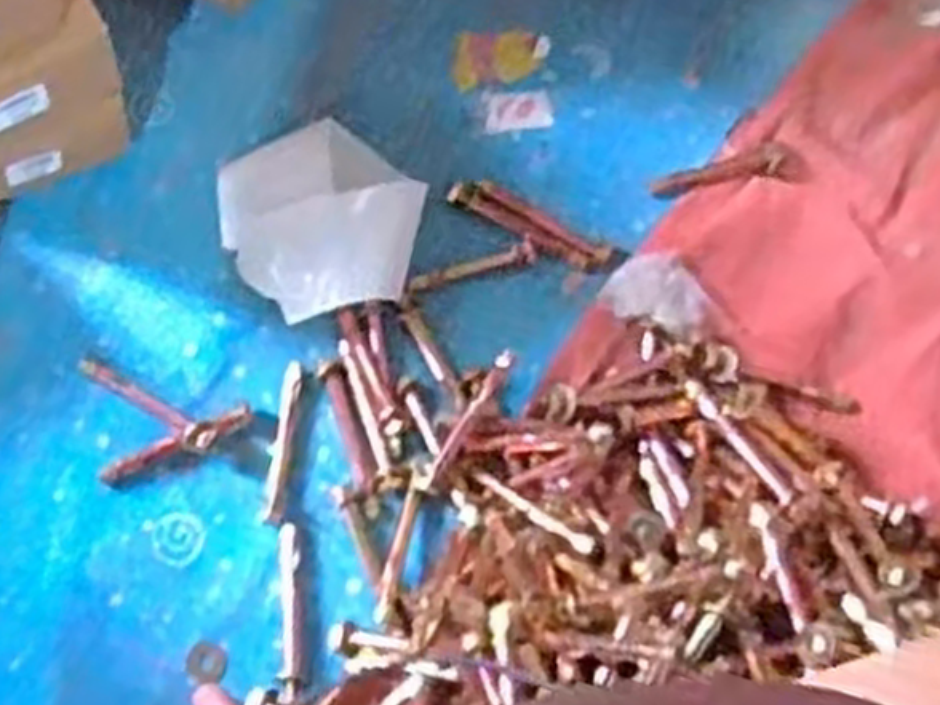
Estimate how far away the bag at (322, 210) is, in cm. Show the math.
Edges: (216, 209), (424, 209)
True span ~ 15.2 cm
Span in the image = 424 - 216 = 208 px
Focal length ~ 1220 px
Distance = focal length * true span / span in the image = 1220 * 15.2 / 208 = 89.2 cm
